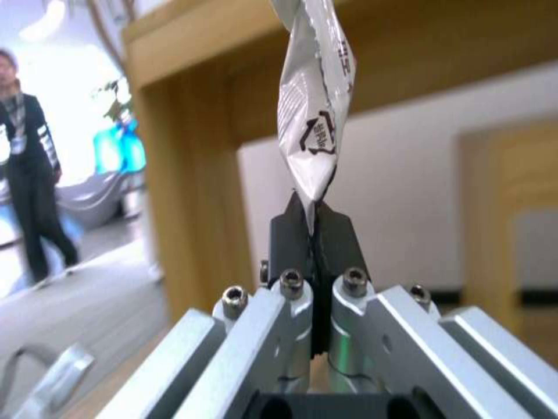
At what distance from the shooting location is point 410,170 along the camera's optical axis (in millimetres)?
1010

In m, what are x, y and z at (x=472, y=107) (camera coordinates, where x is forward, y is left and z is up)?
(0.905, -0.622, 0.241)

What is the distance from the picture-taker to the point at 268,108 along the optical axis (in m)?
0.85

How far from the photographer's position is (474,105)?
903mm

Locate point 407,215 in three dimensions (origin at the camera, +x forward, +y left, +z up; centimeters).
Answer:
(104.1, -47.3, -2.2)

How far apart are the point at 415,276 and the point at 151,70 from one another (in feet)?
3.29

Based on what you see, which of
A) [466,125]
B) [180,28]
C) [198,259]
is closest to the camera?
[180,28]

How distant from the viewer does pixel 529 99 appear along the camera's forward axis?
84.4 centimetres

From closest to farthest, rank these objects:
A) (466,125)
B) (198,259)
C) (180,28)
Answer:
(180,28) → (198,259) → (466,125)

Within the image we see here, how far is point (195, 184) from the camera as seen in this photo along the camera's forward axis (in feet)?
2.31

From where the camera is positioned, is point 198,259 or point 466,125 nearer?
point 198,259

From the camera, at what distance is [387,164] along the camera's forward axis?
1.04m

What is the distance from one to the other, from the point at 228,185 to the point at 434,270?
0.79 meters

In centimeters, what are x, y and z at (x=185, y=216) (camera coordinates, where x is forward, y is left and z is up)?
(66.2, 22.2, -1.6)

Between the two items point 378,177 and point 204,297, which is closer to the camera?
point 204,297

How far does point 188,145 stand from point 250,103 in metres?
0.26

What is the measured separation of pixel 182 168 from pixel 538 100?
103.1 centimetres

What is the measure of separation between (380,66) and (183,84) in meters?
0.50

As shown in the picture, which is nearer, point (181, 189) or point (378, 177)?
point (181, 189)

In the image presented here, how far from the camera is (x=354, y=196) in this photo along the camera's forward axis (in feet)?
3.64

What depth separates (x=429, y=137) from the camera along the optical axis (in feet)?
3.18

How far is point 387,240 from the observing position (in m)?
1.09

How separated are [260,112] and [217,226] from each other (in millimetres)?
301
